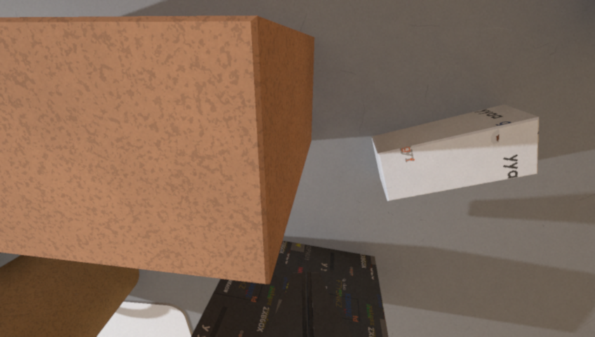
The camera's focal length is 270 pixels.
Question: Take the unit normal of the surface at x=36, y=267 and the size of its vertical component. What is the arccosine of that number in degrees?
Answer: ~87 deg

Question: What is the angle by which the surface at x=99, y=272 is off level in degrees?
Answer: ~87 deg

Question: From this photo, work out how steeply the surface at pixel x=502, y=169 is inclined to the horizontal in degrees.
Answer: ~0 deg

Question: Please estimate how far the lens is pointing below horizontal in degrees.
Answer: ~64 deg

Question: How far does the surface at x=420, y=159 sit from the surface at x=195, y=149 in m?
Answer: ~0.11 meters

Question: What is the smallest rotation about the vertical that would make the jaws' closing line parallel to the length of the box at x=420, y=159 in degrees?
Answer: ~17 deg

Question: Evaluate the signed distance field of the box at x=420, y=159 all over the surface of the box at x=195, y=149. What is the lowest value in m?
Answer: ~0.03 meters

